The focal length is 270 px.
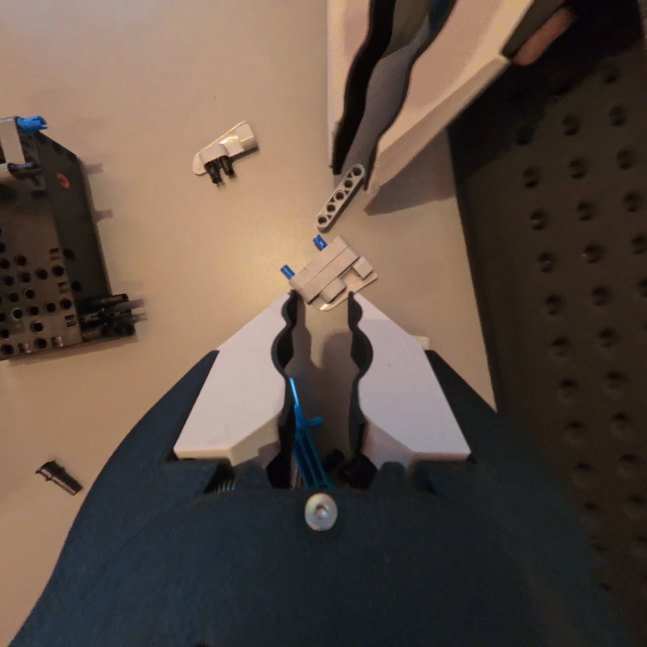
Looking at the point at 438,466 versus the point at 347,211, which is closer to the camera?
the point at 438,466

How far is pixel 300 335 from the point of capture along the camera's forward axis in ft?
0.510

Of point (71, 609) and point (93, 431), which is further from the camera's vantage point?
point (93, 431)

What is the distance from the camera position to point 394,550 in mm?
45

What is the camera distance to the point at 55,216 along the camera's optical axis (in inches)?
5.10

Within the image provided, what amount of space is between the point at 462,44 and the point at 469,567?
130 mm

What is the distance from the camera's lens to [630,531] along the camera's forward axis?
0.139m

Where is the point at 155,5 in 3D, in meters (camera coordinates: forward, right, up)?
(0.149, -0.092, 0.175)

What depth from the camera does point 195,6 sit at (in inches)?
5.87

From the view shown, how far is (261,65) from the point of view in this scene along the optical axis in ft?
0.494

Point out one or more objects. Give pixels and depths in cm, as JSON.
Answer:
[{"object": "short black pin", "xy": [59, 478], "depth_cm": 15.2}, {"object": "dark pegboard mat", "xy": [577, 315], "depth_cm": 13.6}]

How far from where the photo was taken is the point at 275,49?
150 millimetres

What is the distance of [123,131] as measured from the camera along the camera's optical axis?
0.496 feet

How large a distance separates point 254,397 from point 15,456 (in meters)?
0.186

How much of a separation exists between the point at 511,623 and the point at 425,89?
0.134 metres

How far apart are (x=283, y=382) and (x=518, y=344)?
0.129m

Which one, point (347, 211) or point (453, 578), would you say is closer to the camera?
point (453, 578)

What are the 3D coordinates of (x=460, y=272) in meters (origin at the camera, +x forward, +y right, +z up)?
(0.155, 0.078, 0.029)
